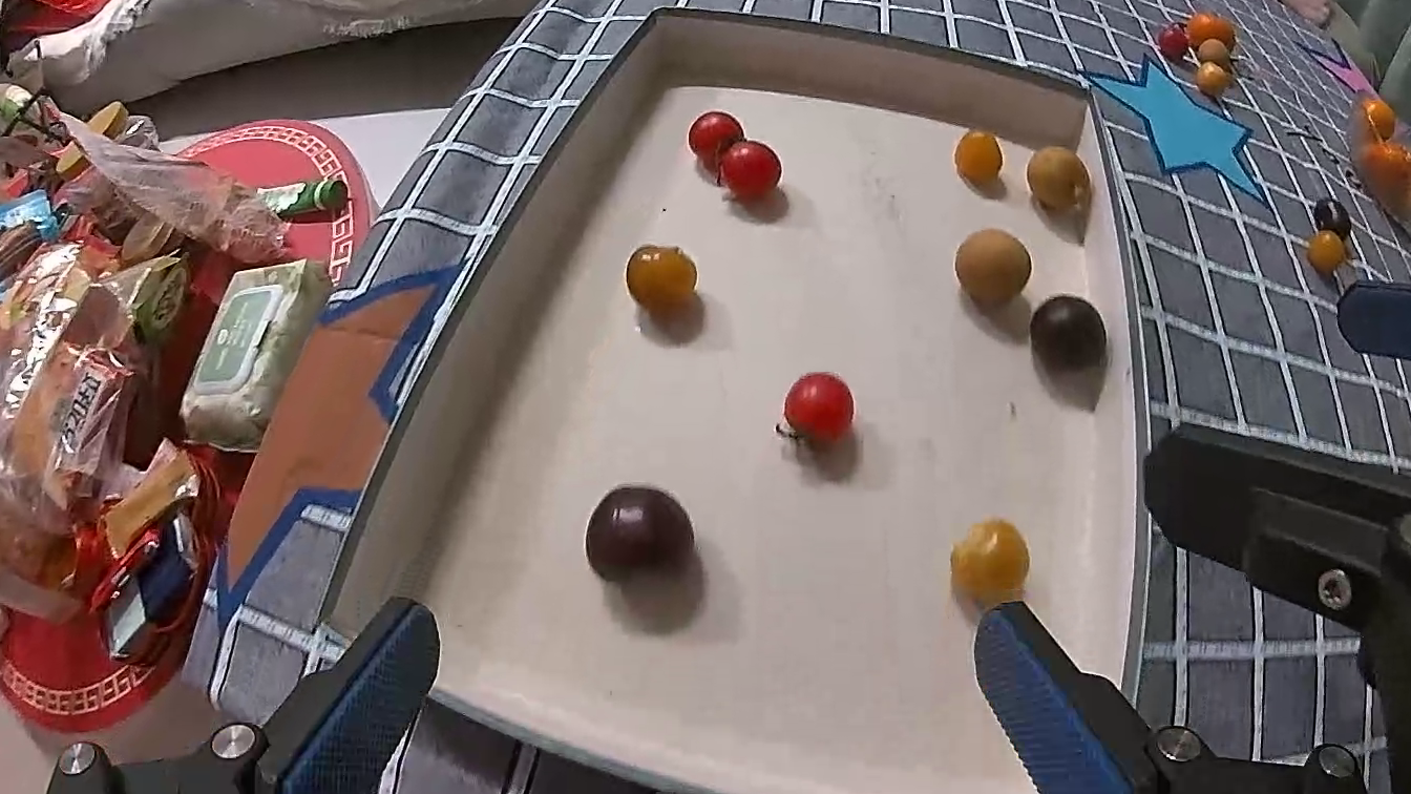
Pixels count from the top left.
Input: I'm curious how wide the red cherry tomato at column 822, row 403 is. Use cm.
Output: 2.0 cm
